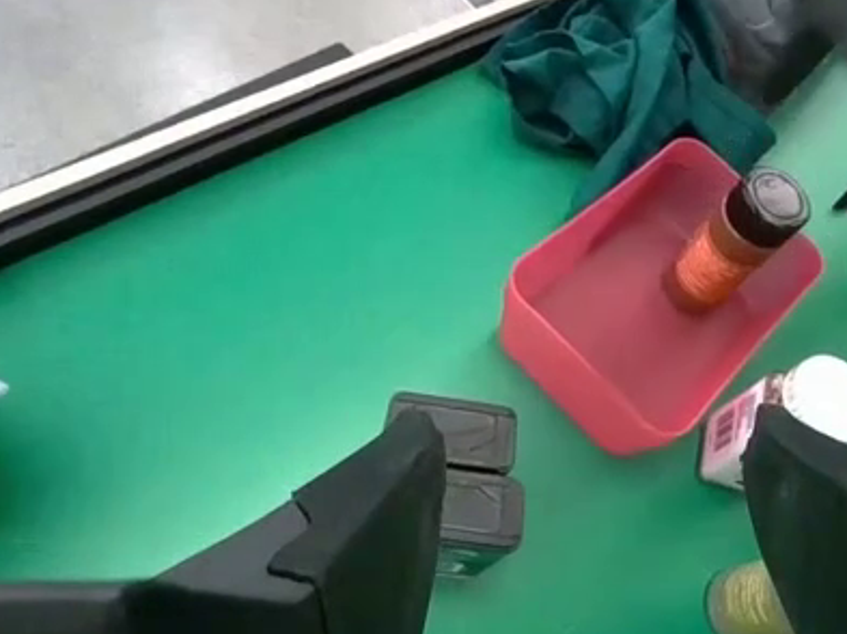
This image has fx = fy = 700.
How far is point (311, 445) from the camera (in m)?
0.371
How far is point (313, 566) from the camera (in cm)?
6.0
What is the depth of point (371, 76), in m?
0.478
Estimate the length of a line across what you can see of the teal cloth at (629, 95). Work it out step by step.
Physical size ~ 15.4 cm
Opposite edges: (540, 142), (720, 49)
Size in the image = sqrt((720 - 540)**2 + (142 - 49)**2) = 203 px
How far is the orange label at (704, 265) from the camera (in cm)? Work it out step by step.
Physical size ~ 4.2 cm
Opposite edges: (686, 247), (733, 292)
Size in the image = sqrt((733 - 686)**2 + (292 - 247)**2) = 65 px
Distance = focal length * physical size / size in the image = 700 * 4.2 / 65 = 45.2 cm
